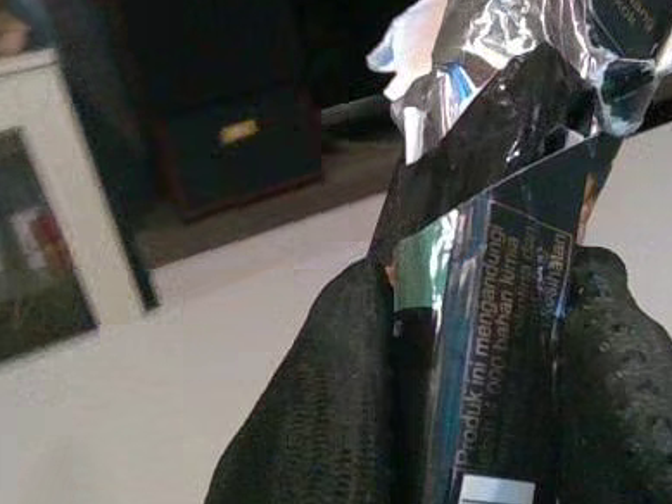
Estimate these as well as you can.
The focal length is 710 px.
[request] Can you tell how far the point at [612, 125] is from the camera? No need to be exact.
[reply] 9 cm
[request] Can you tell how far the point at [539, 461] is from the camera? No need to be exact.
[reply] 7 cm
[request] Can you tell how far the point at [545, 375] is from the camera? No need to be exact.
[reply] 8 cm
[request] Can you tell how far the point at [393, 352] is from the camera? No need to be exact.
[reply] 8 cm
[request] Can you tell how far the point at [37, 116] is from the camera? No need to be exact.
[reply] 87 cm
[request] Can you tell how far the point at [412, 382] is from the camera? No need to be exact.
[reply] 8 cm
